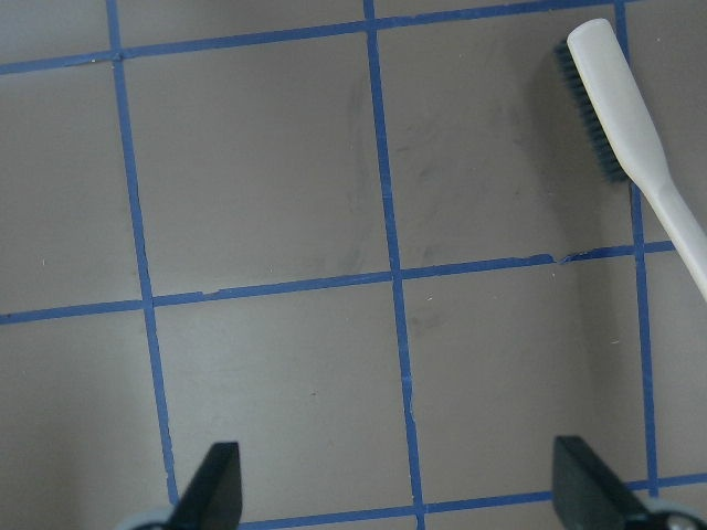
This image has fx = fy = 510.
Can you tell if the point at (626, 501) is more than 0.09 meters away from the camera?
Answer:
Yes.
